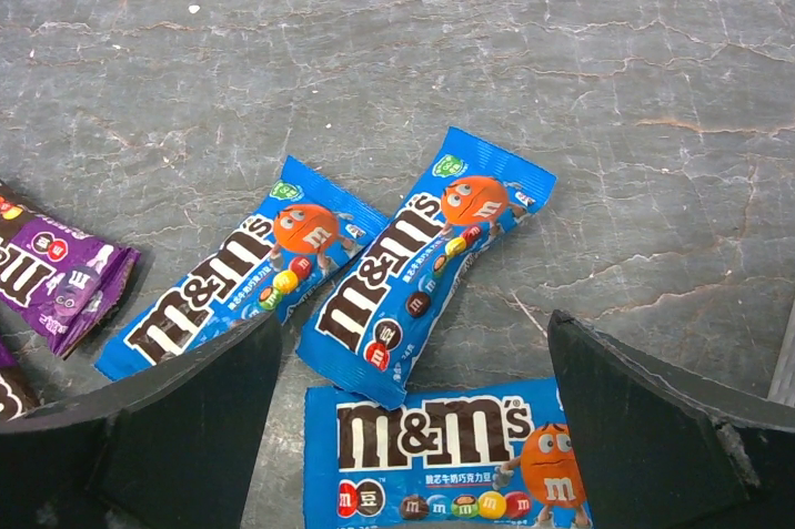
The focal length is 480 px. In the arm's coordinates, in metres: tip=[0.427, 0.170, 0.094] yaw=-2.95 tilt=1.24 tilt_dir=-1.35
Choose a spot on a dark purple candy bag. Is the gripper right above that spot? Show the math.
Dark purple candy bag: at (46, 266)
Going straight down, the gripper lands at: (430, 362)
Offset right in the image ≈ -0.192 m
Offset up in the image ≈ 0.049 m
Image right, in the arm's axes = (cos(yaw), sin(yaw)) = (cos(-2.95), sin(-2.95)) = (-0.982, -0.190)
Image up, in the arm's axes = (-sin(yaw), cos(yaw)) = (0.190, -0.982)
Move = offset right * image right + offset up * image up = -0.192 * (-0.982, -0.190) + 0.049 * (0.190, -0.982) = (0.198, -0.012) m
New position = tip + move = (0.427, 0.170) + (0.198, -0.012) = (0.625, 0.158) m
Length of the move = sqrt(0.198^2 + (-0.012)^2) = 0.198 m
Lined up (within 0.02 m)? 0.198 >= 0.02, so no
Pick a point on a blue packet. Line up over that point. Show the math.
Blue packet: at (481, 189)
Going straight down, the gripper lands at: (430, 362)
Offset right in the image ≈ 0.027 m
Offset up in the image ≈ 0.078 m
Image right, in the arm's axes = (cos(yaw), sin(yaw)) = (cos(-2.95), sin(-2.95)) = (-0.982, -0.190)
Image up, in the arm's axes = (-sin(yaw), cos(yaw)) = (0.190, -0.982)
Move = offset right * image right + offset up * image up = 0.027 * (-0.982, -0.190) + 0.078 * (0.190, -0.982) = (-0.012, -0.082) m
New position = tip + move = (0.427, 0.170) + (-0.012, -0.082) = (0.415, 0.088) m
Length of the move = sqrt((-0.012)^2 + (-0.082)^2) = 0.083 m
Lined up before moving (within 0.02 m)? 0.083 >= 0.02, so no
